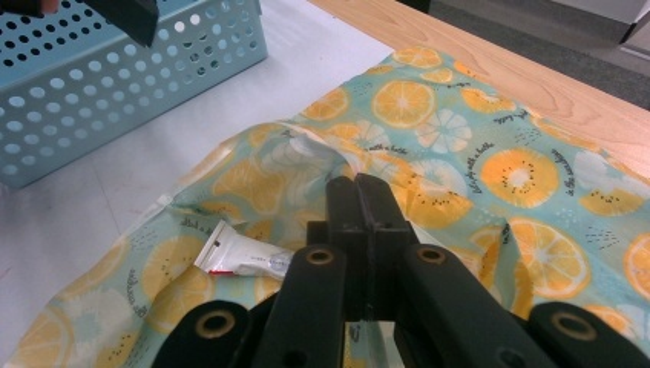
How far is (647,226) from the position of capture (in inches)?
7.80

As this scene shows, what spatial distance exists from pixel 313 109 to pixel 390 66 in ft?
0.274

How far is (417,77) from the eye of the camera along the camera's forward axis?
0.970 feet

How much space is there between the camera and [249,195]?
19.8 cm

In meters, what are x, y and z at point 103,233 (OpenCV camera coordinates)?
(-0.169, 0.039, 0.254)

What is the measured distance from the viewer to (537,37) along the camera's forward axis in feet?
4.345

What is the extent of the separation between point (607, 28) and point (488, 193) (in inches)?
58.99

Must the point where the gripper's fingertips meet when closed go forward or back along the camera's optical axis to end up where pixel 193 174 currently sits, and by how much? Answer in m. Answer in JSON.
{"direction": "forward", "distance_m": 0.089}

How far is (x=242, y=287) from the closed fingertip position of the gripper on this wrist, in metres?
0.132

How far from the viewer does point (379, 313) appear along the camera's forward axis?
79mm

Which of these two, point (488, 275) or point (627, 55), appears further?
point (627, 55)

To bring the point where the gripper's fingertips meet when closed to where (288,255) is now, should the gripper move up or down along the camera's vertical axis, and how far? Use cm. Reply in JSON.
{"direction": "down", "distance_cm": 3.6}

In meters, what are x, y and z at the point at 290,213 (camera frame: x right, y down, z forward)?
(-0.020, 0.018, 0.195)

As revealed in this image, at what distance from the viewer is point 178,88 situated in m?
0.316

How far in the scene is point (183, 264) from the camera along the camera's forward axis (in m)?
0.203

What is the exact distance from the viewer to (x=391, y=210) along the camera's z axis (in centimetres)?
8.8

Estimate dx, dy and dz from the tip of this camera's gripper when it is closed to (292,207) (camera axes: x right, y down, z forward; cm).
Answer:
(-2.7, 0.7, 8.0)

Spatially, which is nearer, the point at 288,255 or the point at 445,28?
the point at 288,255

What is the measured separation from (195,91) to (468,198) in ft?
0.880

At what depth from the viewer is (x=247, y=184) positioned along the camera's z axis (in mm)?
194

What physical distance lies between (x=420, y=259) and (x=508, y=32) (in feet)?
5.334

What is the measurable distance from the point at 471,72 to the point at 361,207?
0.293 metres

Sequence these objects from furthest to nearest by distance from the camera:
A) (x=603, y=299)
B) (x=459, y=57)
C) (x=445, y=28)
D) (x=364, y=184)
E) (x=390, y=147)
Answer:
1. (x=445, y=28)
2. (x=459, y=57)
3. (x=390, y=147)
4. (x=603, y=299)
5. (x=364, y=184)

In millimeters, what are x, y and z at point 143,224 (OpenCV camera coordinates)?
(-114, 26, 209)

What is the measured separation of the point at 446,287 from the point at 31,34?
0.514 metres

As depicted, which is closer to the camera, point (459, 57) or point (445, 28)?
point (459, 57)

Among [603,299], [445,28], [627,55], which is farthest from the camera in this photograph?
[627,55]
